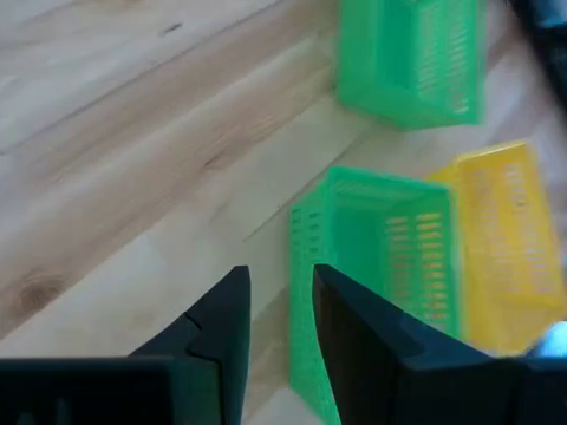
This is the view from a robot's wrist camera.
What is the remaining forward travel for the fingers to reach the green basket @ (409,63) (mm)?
281 millimeters.
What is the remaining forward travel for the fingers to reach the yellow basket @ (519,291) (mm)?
209 millimeters.
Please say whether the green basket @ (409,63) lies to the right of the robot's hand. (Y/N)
Y.
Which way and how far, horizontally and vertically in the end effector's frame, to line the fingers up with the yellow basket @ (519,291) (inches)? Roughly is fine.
Right by 9 inches, down by 5 inches.
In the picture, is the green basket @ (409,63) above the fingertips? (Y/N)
Y.
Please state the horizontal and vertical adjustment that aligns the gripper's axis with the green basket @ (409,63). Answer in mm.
Right by 139 millimeters, up by 69 millimeters.
